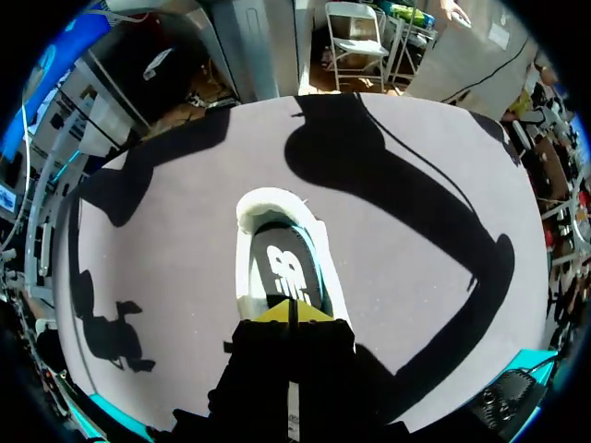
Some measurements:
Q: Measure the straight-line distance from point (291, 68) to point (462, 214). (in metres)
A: They're about 0.641 metres apart.
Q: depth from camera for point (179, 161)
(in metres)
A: Roughly 0.284 metres from the viewpoint.
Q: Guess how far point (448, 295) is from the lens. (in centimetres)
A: The depth is 20.0 centimetres.
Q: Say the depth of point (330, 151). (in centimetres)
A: Close to 26.8 centimetres.
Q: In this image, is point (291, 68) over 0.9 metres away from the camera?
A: no
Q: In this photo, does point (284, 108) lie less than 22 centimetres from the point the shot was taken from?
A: no
